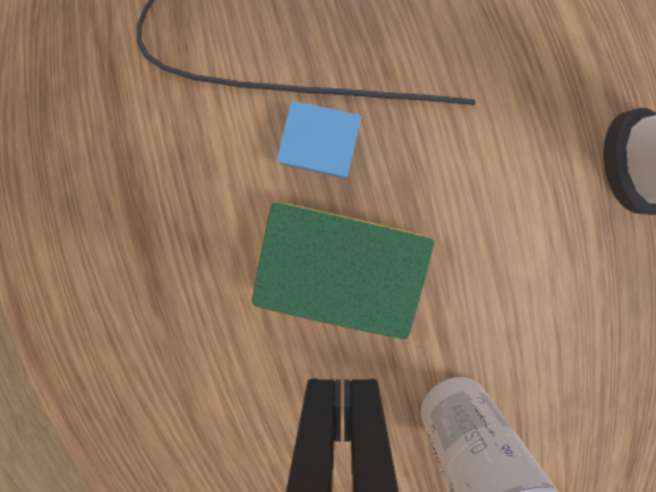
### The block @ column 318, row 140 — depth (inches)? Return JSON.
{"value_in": 8.3}

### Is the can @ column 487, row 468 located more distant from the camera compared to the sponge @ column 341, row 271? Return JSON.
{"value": false}

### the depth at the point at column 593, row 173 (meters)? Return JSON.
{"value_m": 0.231}

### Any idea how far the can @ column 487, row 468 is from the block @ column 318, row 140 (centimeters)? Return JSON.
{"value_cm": 20.4}

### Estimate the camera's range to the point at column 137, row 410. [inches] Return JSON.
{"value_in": 10.6}

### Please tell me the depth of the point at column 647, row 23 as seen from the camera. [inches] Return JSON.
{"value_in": 8.2}

